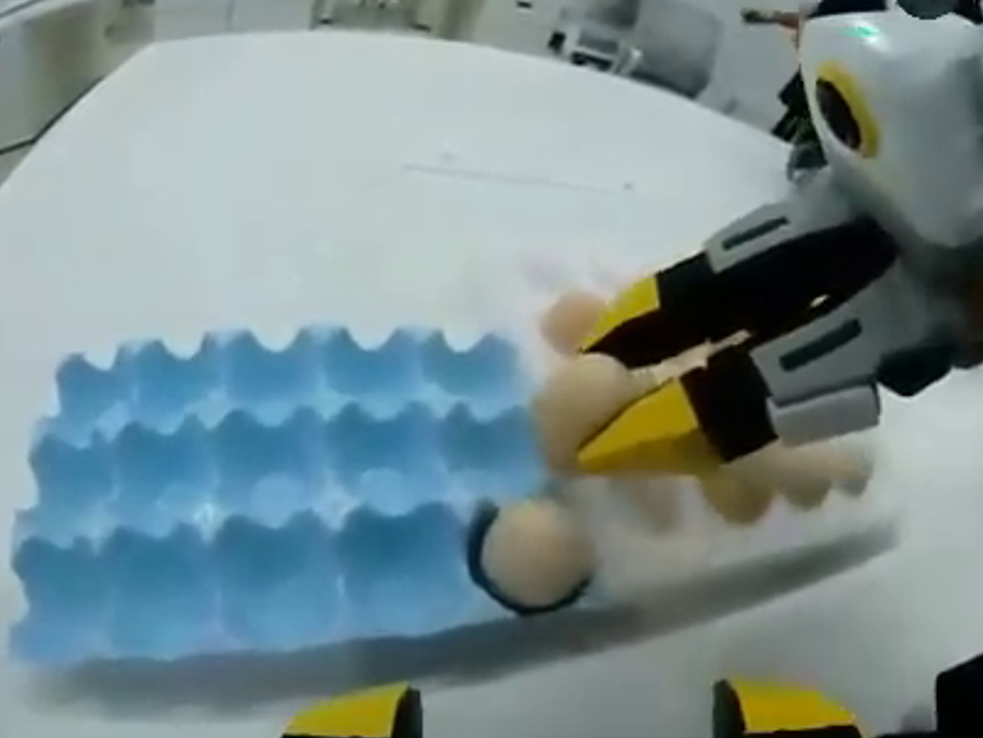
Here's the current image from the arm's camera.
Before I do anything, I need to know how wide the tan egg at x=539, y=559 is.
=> Roughly 4.0 cm.
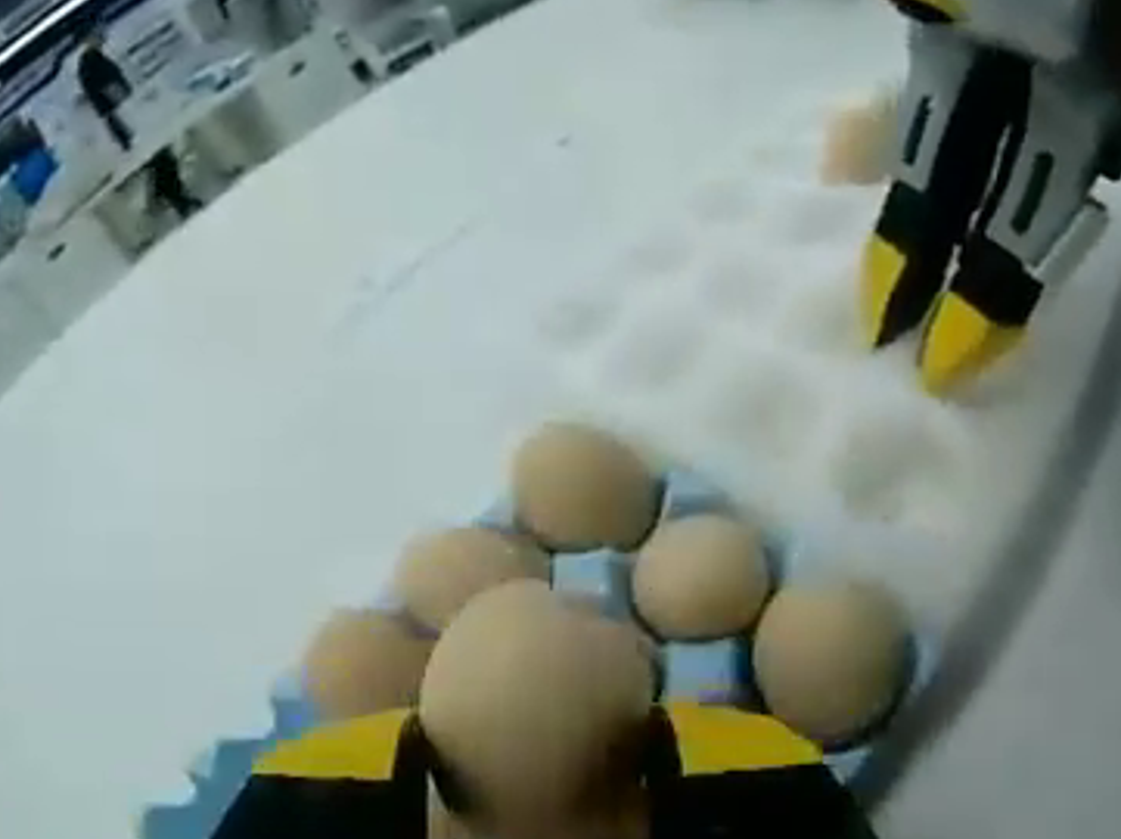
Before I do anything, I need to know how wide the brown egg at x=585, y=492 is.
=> Roughly 4.6 cm.
